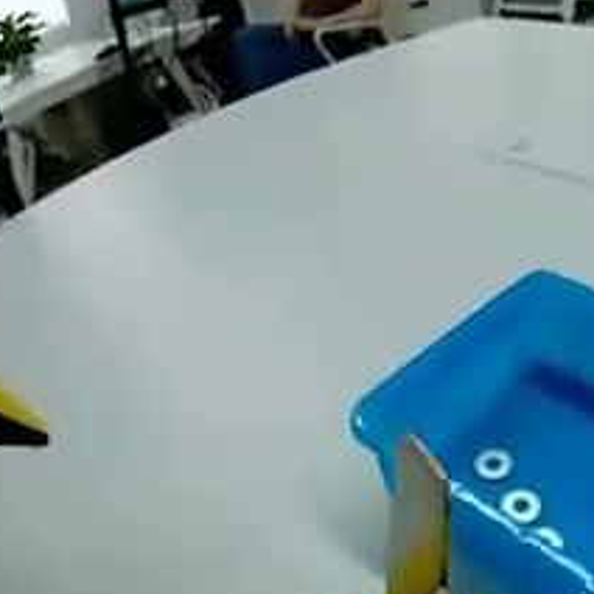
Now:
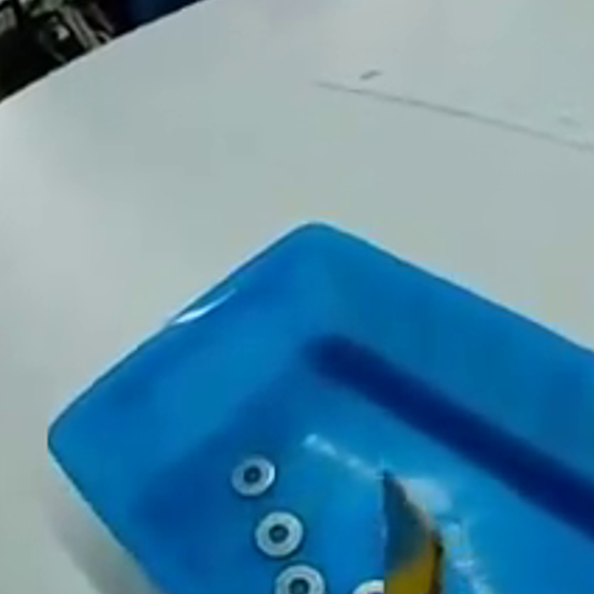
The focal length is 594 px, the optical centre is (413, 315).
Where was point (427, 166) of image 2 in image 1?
[584, 232]
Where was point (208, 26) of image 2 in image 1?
[347, 91]
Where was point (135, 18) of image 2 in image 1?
[244, 76]
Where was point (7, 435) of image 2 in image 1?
[234, 436]
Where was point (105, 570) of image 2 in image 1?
[354, 543]
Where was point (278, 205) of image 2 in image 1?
[464, 258]
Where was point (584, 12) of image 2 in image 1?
out of view
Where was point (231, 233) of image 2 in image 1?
[426, 279]
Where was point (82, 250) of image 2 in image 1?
[282, 285]
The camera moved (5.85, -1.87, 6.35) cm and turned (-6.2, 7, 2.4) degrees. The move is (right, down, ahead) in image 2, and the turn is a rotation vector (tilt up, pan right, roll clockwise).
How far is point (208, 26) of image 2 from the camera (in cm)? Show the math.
In image 1: (347, 91)
Lens distortion: too large to triangulate
Depth: about 62.3 cm
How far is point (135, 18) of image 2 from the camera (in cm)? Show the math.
In image 1: (244, 76)
Lens distortion: too large to triangulate
Depth: about 170.8 cm
